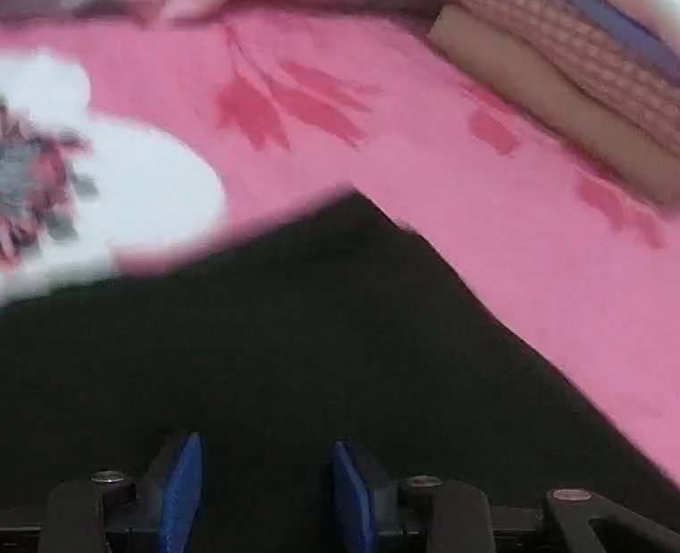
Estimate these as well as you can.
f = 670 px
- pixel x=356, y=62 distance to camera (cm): 43.9
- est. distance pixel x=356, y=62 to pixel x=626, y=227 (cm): 20.7
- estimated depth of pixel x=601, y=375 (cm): 24.4
